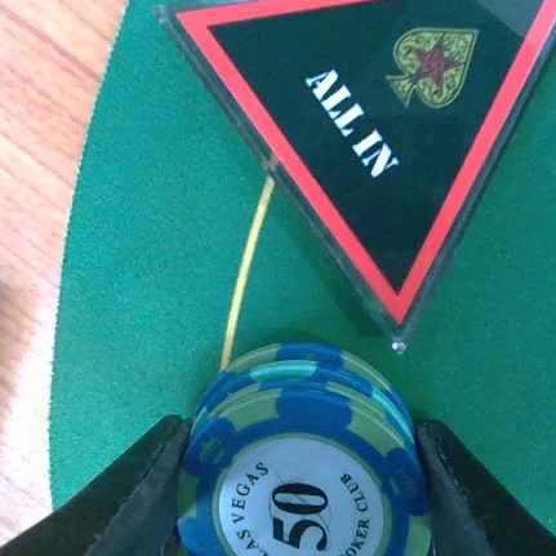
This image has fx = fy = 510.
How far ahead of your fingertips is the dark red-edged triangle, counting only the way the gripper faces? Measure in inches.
approx. 0.6 in
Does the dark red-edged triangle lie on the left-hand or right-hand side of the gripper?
left
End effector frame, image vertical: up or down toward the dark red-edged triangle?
up
